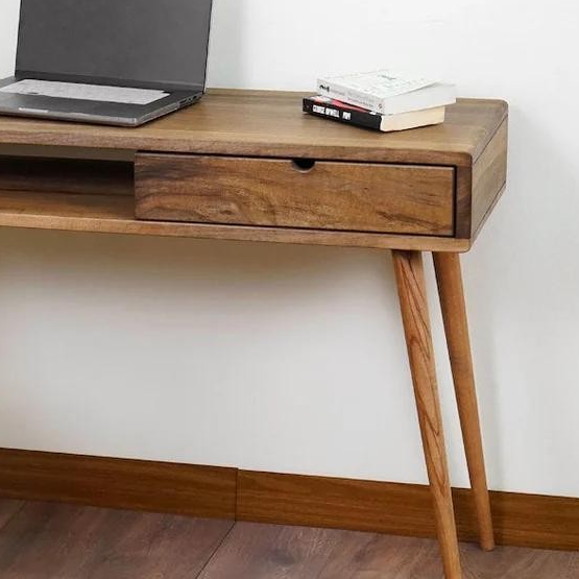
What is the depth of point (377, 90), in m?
2.289
